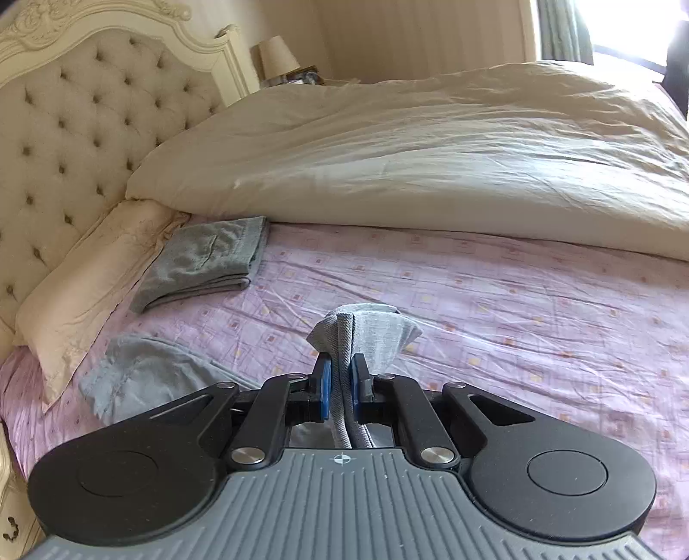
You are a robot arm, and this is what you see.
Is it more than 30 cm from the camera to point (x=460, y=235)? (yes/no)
Yes.
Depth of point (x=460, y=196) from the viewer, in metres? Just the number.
0.482
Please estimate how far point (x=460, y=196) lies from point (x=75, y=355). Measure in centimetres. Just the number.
87.1
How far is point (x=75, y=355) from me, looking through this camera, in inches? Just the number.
21.3
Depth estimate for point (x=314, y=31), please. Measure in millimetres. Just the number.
1689
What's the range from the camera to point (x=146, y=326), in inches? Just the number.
21.9
